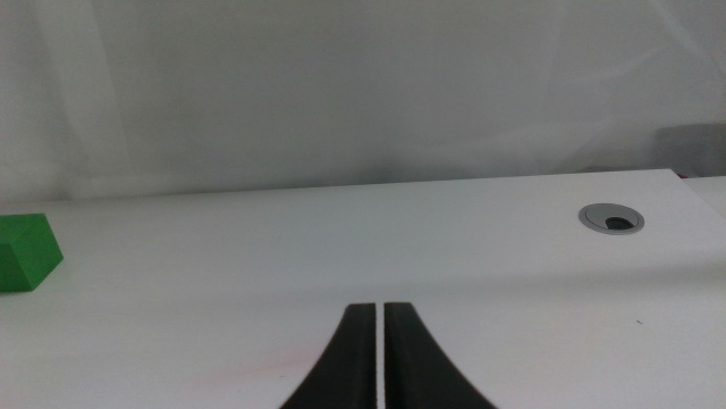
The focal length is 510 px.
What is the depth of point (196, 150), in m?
0.578
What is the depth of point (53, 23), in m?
0.510
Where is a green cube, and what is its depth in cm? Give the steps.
Location: (24, 252)
Endpoints: (31, 214), (31, 290)
Size in the image = 290 - 214 = 76 px
Real size ≈ 6.7 cm
Distance from the camera = focal length * real size / size in the image = 510 * 6.7 / 76 = 45.0 cm
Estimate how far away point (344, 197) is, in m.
0.559
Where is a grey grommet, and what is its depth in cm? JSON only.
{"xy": [609, 218], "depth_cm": 48.4}
